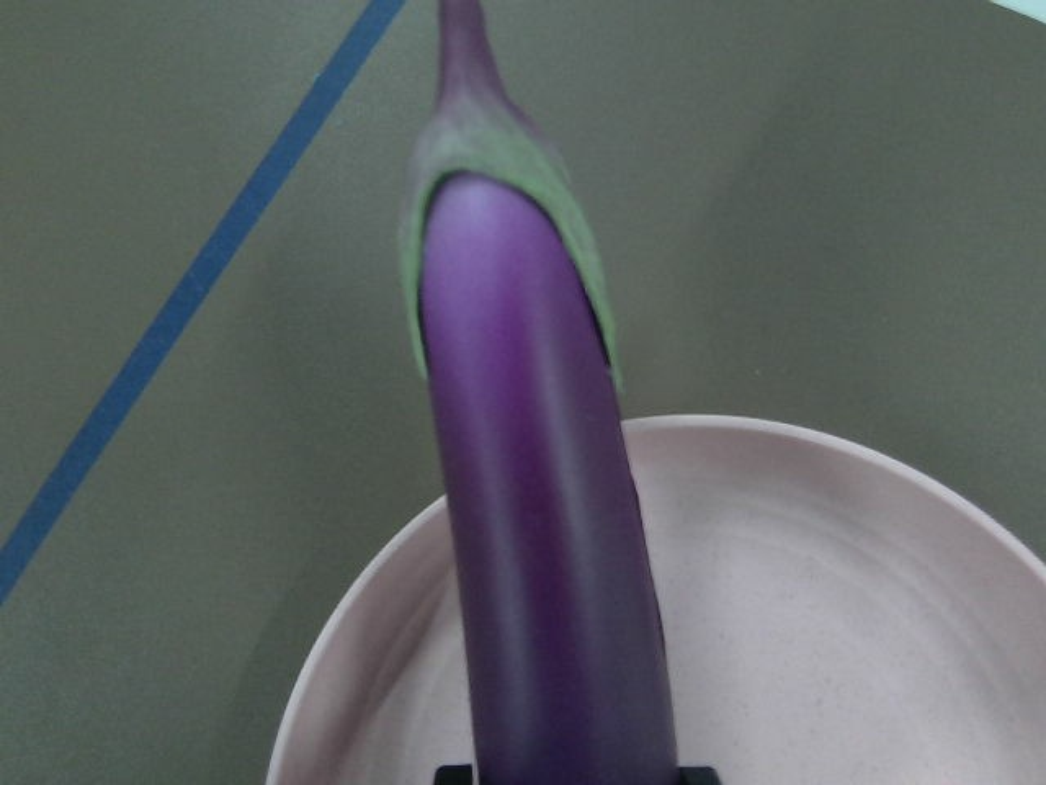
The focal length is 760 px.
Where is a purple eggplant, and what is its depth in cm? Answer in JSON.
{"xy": [564, 645], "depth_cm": 12.9}
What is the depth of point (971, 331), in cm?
20.1
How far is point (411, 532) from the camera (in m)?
0.182
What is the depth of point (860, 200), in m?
0.210
